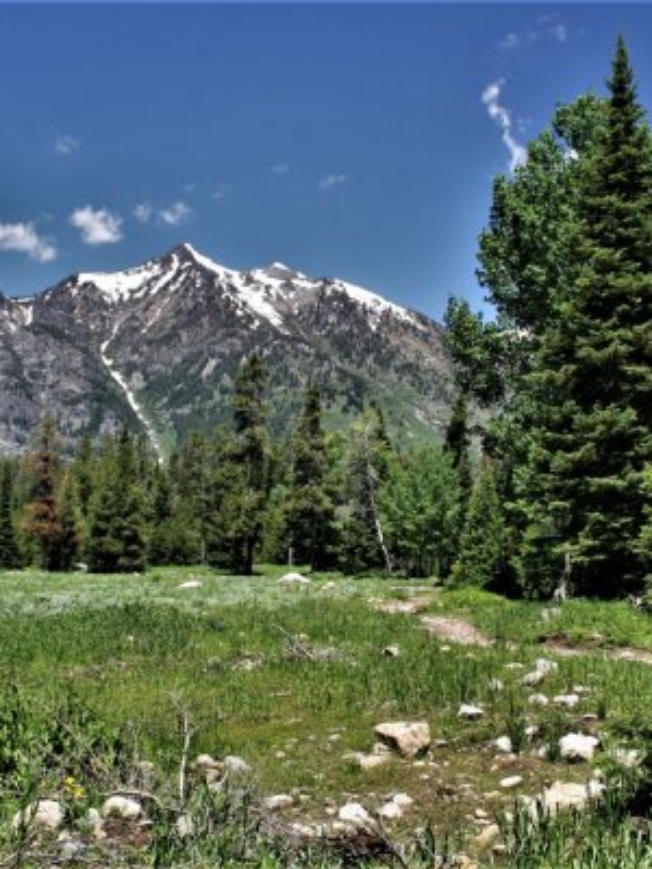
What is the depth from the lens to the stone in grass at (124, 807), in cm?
730.1
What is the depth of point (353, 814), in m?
7.441
